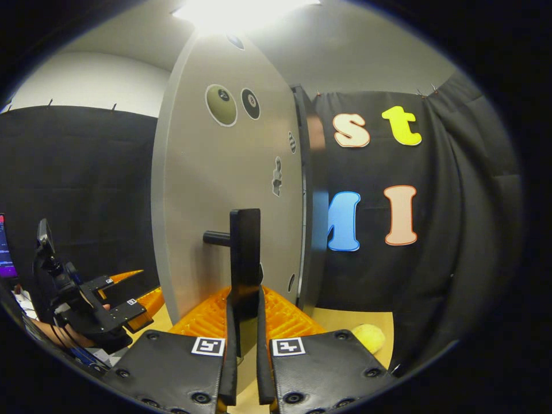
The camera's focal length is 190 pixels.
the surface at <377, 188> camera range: 788mm
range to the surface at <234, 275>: 100mm
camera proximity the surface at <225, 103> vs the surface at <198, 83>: the surface at <198, 83>
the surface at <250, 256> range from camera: 110mm
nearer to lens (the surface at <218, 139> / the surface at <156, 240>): the surface at <156, 240>
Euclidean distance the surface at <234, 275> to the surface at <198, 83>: 174mm
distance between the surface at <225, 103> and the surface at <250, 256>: 159mm
